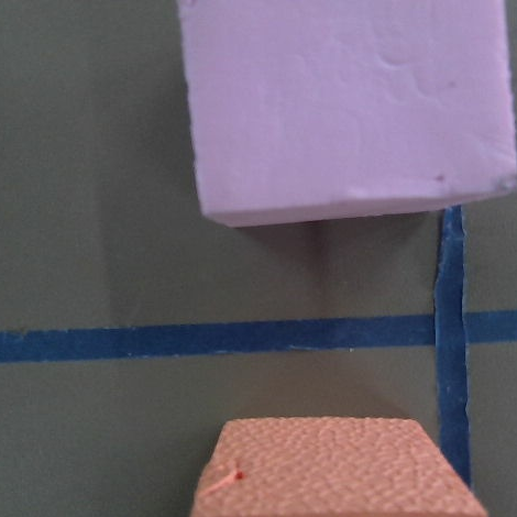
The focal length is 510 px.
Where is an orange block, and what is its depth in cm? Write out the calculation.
Position in the image: (277, 472)
Opposite edges: (202, 473), (455, 473)
Size in the image = 455 - 202 = 253 px
True size ≈ 5.7 cm
Depth = focal length * true size / size in the image = 510 * 5.7 / 253 = 11.5 cm
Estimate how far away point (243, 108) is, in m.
0.10
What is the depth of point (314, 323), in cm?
15.7
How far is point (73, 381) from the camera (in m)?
0.16
